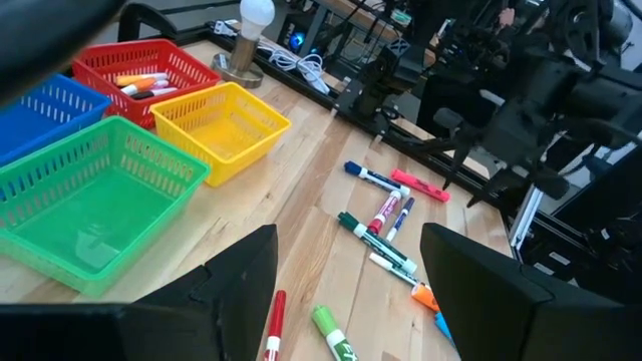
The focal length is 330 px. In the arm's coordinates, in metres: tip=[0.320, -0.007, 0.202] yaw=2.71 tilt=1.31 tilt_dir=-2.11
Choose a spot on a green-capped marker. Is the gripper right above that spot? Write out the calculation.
Green-capped marker: pixel (331, 332)
Going straight down, the gripper lands: below the image
Offset right in the image ≈ 0.080 m
Offset up in the image ≈ 0.086 m
Image right, in the arm's axes = (cos(yaw), sin(yaw)) = (cos(2.71), sin(2.71)) = (-0.908, 0.418)
Image up, in the arm's axes = (-sin(yaw), cos(yaw)) = (-0.418, -0.908)
Move = offset right · image right + offset up · image up = 0.080 · (-0.908, 0.418) + 0.086 · (-0.418, -0.908) = (-0.109, -0.045) m
Target = tip + move = (0.320, -0.007) + (-0.109, -0.045) = (0.211, -0.052) m
Distance to move = √((-0.109)² + (-0.045)²) = 0.118 m
Lined up (within 0.02 m)? 0.118 ≥ 0.02, so no
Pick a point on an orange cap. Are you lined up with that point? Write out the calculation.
Orange cap: pixel (422, 294)
Going straight down, the gripper lands: below the image
Offset right in the image ≈ 0.205 m
Offset up in the image ≈ 0.165 m
Image right, in the arm's axes = (cos(yaw), sin(yaw)) = (cos(2.71), sin(2.71)) = (-0.908, 0.418)
Image up, in the arm's axes = (-sin(yaw), cos(yaw)) = (-0.418, -0.908)
Move = offset right · image right + offset up · image up = 0.205 · (-0.908, 0.418) + 0.165 · (-0.418, -0.908) = (-0.255, -0.064) m
Target = tip + move = (0.320, -0.007) + (-0.255, -0.064) = (0.065, -0.071) m
Distance to move = √((-0.255)² + (-0.064)²) = 0.263 m
Lined up (within 0.02 m)? 0.263 ≥ 0.02, so no
